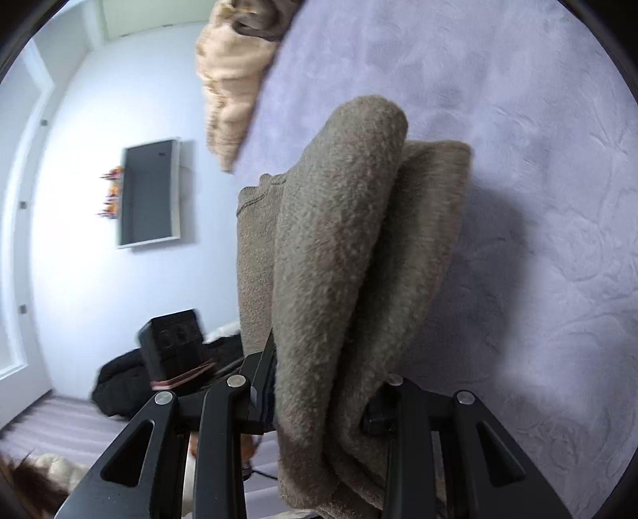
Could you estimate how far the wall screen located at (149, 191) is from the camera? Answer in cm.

123.8 centimeters

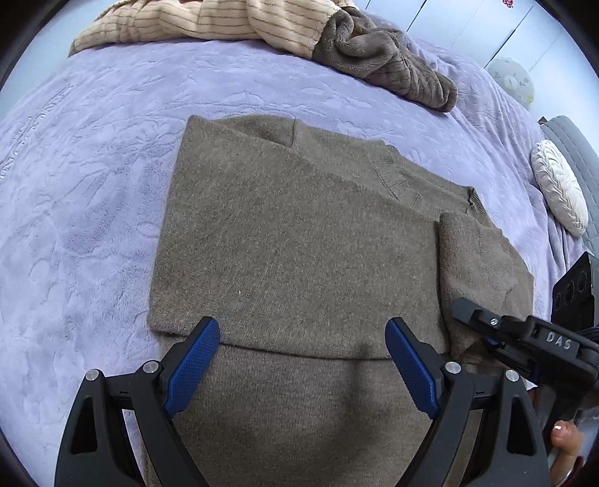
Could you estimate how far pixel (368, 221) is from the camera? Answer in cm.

17.8 centimeters

